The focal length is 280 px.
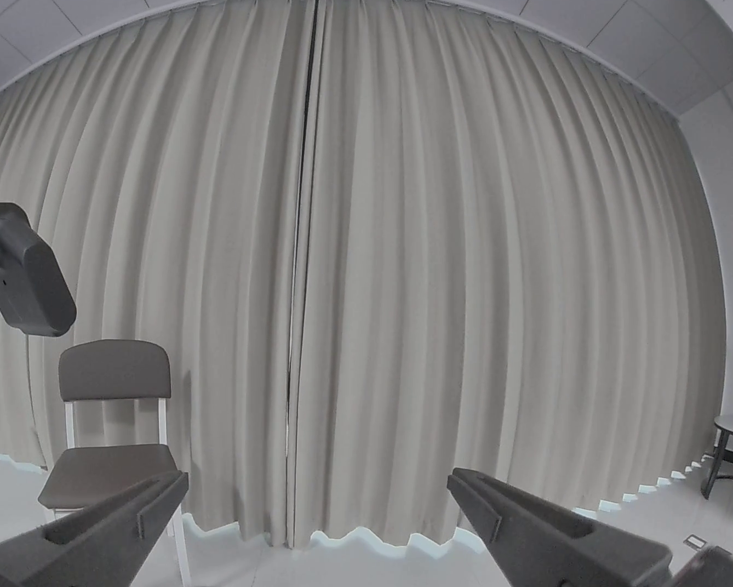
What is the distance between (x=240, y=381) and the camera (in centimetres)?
88.2

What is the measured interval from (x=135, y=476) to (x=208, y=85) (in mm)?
1650

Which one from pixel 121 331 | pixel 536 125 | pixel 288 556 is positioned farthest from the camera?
pixel 536 125

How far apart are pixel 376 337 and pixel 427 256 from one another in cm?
33.4

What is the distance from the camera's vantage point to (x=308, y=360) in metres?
0.906

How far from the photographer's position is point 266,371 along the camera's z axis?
3.124ft

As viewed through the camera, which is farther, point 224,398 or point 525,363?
point 525,363

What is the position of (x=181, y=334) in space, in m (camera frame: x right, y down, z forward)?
(-0.725, 0.146, 0.953)

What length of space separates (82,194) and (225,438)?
1.320 m

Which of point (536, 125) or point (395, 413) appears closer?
point (395, 413)

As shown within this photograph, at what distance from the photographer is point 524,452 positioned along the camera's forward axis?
3.292 ft

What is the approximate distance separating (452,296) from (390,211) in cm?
38.5

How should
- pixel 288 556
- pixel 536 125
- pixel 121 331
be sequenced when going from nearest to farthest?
1. pixel 288 556
2. pixel 121 331
3. pixel 536 125

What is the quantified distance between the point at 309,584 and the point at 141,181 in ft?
5.613

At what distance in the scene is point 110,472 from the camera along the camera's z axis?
0.463m

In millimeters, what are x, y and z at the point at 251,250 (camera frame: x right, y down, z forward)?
(-396, -160, 942)

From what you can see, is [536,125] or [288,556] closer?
[288,556]

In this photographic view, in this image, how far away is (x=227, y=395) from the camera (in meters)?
0.937

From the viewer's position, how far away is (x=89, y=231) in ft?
2.855

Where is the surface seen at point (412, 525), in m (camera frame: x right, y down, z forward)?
(0.215, 0.867, 0.873)

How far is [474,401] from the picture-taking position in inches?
38.51

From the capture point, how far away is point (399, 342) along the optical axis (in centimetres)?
100.2

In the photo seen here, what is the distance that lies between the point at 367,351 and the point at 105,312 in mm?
1039
